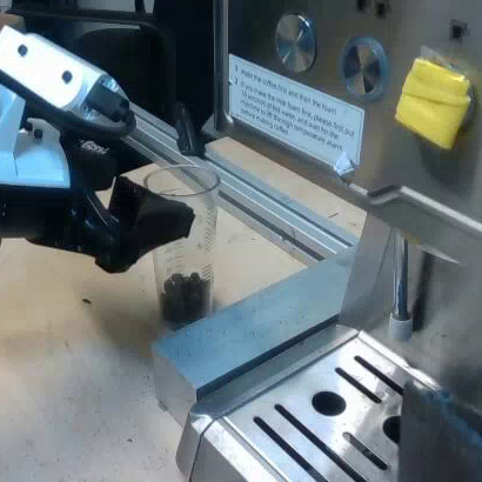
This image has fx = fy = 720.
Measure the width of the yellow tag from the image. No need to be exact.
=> 2cm
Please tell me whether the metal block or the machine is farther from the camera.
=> the metal block
